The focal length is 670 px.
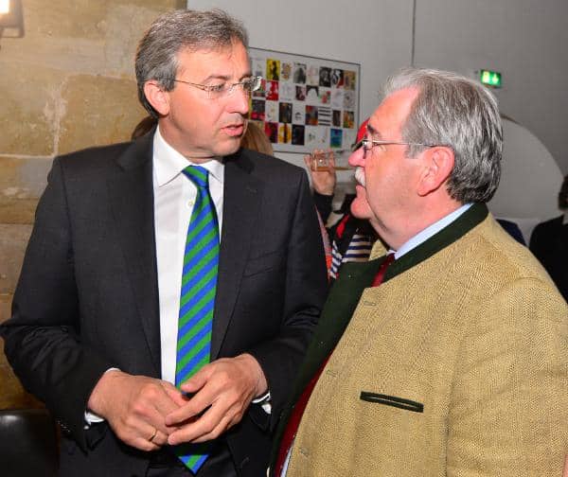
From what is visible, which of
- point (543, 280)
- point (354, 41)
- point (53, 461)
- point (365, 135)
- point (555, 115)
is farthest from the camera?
point (555, 115)

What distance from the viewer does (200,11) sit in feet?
5.41

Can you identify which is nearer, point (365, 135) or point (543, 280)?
point (543, 280)

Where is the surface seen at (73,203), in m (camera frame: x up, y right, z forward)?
(0.08, -0.50, 1.58)

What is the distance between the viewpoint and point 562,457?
1178 millimetres

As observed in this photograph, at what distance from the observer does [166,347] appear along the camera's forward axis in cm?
156

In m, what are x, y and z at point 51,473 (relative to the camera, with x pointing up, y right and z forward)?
(-0.84, -0.83, 2.38)

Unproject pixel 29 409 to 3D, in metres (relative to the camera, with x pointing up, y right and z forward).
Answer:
(-0.63, -0.93, 2.46)

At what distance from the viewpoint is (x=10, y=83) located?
319 centimetres

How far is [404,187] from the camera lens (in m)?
1.43

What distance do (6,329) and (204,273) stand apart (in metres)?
0.49

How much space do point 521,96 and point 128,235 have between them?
452cm

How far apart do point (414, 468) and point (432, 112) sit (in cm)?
71

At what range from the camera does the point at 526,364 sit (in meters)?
1.16

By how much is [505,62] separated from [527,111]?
0.43 meters

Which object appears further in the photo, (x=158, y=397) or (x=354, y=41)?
(x=354, y=41)

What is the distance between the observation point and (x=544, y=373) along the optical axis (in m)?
1.16

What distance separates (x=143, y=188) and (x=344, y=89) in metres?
3.03

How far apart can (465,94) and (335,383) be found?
660 millimetres

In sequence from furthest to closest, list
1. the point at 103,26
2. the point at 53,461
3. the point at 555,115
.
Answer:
the point at 555,115
the point at 103,26
the point at 53,461

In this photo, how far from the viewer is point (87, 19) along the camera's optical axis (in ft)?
10.9

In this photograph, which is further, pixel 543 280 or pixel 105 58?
pixel 105 58

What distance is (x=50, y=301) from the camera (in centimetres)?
155
